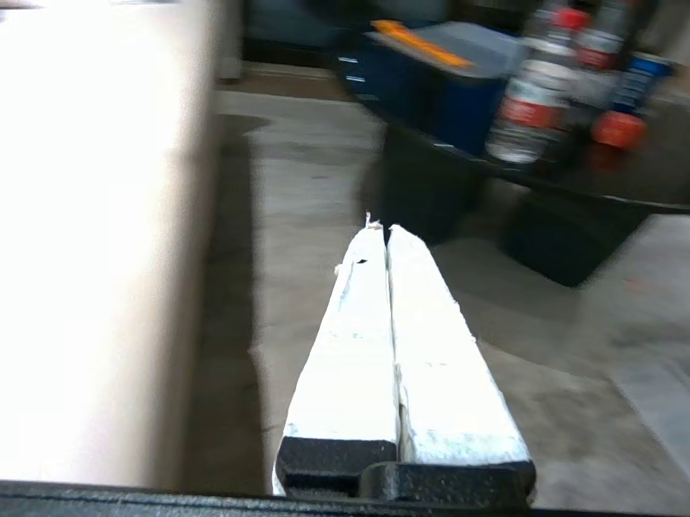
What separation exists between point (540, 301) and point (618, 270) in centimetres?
32.7

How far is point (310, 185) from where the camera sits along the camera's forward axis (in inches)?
55.02

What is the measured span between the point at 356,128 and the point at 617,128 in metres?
1.035

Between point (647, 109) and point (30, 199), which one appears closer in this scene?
point (30, 199)

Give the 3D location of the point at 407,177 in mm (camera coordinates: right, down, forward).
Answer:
(145, -188, 1090)

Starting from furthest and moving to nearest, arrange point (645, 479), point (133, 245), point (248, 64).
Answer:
point (248, 64), point (645, 479), point (133, 245)

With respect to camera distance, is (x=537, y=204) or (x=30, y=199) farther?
(x=537, y=204)

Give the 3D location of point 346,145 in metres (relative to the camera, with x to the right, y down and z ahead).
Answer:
(0.005, -0.393, 1.627)

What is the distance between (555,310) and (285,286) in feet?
2.148

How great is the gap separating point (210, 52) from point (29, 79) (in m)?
0.328

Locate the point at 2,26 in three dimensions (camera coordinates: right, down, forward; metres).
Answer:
(-0.606, -0.411, 0.818)

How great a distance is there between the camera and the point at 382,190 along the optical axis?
44.30 inches

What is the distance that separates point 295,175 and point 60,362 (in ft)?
3.724

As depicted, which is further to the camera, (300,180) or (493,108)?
(300,180)

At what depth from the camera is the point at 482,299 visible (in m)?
1.121

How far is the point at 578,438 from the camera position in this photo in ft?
2.868

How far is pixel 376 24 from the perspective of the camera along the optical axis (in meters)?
1.181

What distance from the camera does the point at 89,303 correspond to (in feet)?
1.277

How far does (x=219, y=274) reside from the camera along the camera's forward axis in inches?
41.47

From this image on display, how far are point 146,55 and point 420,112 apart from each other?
49.5 centimetres

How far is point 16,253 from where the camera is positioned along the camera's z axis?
41.9 centimetres

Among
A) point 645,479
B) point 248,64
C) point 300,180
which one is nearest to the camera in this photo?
point 645,479

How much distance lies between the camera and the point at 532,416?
0.893 metres
